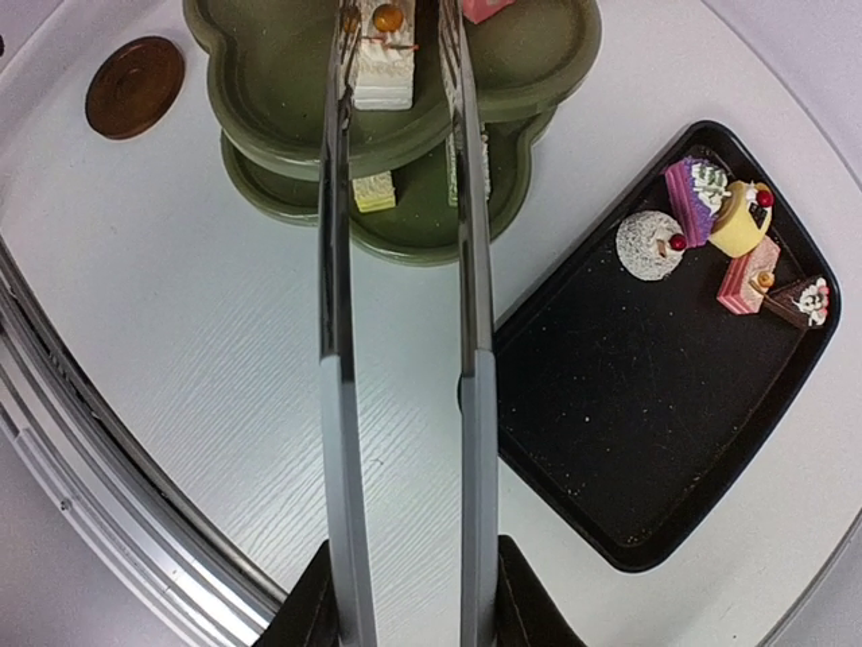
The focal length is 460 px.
Would a hand coming straight in from the right edge of the frame pass the white cake at column 384, row 80's horizontal position before reaching the pink cake at column 741, row 297's? Return JSON.
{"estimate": "no"}
If both were identical tools, which would look larger to this wrist camera, the pink cake at column 741, row 297 or the white cake at column 384, row 80? Return JSON.
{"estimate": "the white cake"}
If this photo were flipped top-to-bottom, which side of the pink cake at column 741, row 297 would the white cake at column 384, row 80 be on: left or right? Return JSON.
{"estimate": "left"}
The black tray at column 641, row 394 would fall on which page of a book spread, left or right, if the image is printed mirrored? Return JSON.
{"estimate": "left"}
Which direction should the pink cake at column 741, row 297 be pushed, away from the camera or toward the camera, so it ends up the same distance from the lens as the white cake at column 384, row 80? Return JSON.
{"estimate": "toward the camera"}
